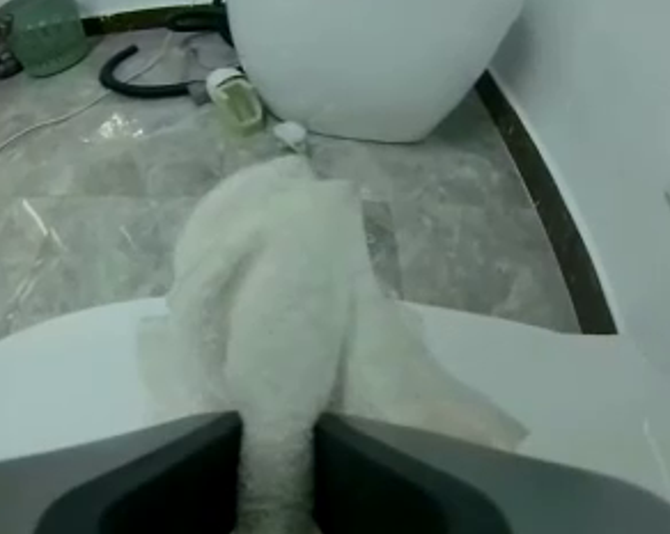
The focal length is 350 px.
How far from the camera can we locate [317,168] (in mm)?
850

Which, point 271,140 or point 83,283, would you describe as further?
point 271,140

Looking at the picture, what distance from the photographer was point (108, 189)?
74.3 cm

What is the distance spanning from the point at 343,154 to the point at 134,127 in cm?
63.7

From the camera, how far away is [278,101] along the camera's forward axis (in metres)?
0.836

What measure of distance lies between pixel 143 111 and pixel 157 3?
740 millimetres

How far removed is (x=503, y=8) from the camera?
22.43 inches

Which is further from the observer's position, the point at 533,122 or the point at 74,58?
the point at 74,58

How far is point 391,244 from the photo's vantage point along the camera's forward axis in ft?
2.502

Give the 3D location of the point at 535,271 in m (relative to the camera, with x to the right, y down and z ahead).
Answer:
(0.473, 0.017, 0.779)

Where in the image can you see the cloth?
[265, 285]

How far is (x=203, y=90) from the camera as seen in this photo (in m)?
0.931

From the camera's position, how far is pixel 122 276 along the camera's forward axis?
63.4cm

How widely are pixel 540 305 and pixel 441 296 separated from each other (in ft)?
0.787

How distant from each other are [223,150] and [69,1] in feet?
3.551

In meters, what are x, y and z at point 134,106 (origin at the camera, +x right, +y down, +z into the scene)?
(-0.643, -0.524, 0.924)

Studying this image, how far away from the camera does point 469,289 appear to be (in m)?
0.731

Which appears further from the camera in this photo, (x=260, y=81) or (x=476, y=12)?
(x=260, y=81)
